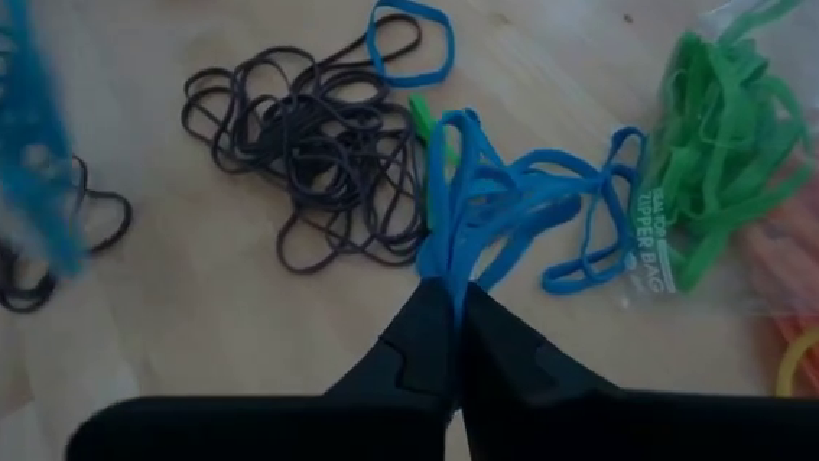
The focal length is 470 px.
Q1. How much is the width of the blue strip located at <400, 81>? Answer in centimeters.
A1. Approximately 5.0 cm.

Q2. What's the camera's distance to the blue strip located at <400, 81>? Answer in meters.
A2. Approximately 0.255 m.

